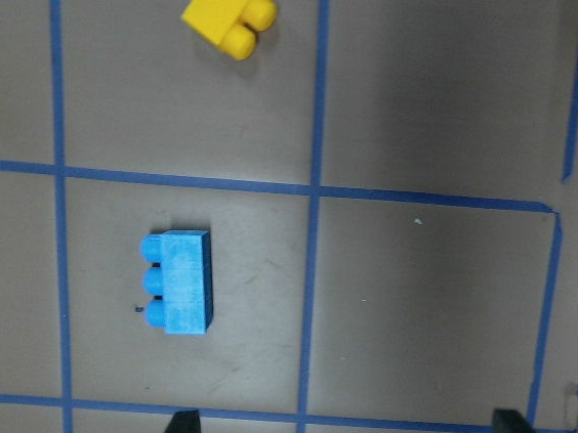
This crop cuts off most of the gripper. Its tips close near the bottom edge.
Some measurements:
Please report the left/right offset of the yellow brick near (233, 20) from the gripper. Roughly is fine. Just about 81 millimetres to the left.
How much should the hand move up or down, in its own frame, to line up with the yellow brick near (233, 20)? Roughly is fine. About 219 millimetres up.
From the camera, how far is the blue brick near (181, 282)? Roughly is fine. 435 millimetres, roughly.
